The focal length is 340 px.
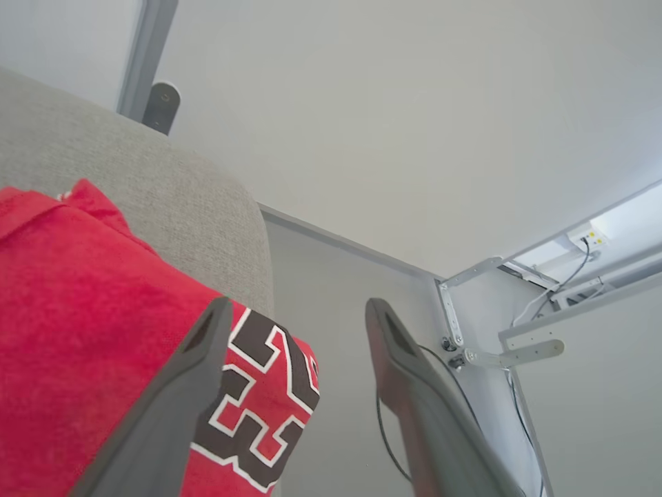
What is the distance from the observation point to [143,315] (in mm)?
176

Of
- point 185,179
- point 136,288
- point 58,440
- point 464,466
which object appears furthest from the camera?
point 185,179

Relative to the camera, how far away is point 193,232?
29.5cm

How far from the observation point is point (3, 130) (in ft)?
0.73

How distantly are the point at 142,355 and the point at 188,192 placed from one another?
193mm

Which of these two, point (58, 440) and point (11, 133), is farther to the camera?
point (11, 133)

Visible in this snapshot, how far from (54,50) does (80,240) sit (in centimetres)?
33.6

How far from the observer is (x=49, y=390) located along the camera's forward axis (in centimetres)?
13.7

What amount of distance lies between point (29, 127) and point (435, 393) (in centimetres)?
33.0

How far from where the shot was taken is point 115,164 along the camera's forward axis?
0.906 ft

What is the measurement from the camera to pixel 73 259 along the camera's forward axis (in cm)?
17.1

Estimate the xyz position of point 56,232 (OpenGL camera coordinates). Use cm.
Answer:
(-15.4, 0.9, -17.5)

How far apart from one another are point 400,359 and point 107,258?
177mm

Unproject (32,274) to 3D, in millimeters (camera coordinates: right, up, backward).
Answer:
(-151, -13, -156)

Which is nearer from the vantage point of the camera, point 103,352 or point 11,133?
point 103,352

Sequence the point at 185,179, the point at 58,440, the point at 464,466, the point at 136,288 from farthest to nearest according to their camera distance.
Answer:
the point at 185,179, the point at 136,288, the point at 58,440, the point at 464,466

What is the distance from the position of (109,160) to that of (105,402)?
21.3 centimetres

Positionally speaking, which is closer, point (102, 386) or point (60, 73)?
point (102, 386)

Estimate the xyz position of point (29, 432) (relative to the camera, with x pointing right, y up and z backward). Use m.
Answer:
(-0.125, -0.077, -0.126)

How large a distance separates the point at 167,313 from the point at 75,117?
224 millimetres

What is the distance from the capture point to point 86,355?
152 millimetres

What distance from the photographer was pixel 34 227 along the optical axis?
16.9cm

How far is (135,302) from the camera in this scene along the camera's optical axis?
177mm
